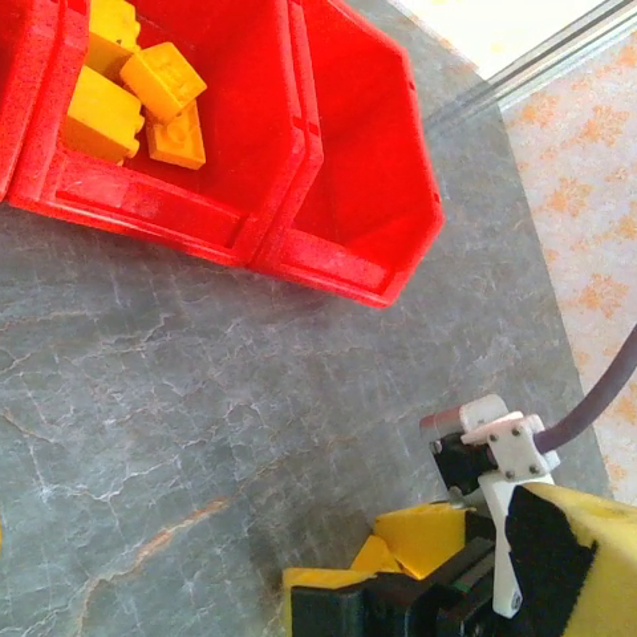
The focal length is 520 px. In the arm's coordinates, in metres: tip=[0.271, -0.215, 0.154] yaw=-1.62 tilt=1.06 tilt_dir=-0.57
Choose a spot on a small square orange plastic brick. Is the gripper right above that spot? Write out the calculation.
Small square orange plastic brick: pixel (158, 73)
Going straight down, the gripper lands at: (3, 529)
Error right in the picture ≈ 0.023 m
Error up in the picture ≈ 0.204 m
Picture right, in the arm's axes = (cos(yaw), sin(yaw)) = (cos(-1.62), sin(-1.62)) = (-0.049, -0.999)
Picture up, in the arm's axes = (-sin(yaw), cos(yaw)) = (0.999, -0.049)
Move = error right × picture right + error up × picture up = 0.023 × (-0.049, -0.999) + 0.204 × (0.999, -0.049) = (0.203, -0.033) m
Target = tip + move = (0.271, -0.215) + (0.203, -0.033) = (0.474, -0.248) m
Distance to move = √(0.203² + (-0.033)²) = 0.206 m
Lined up (within 0.02 m)? 0.206 ≥ 0.02, so no
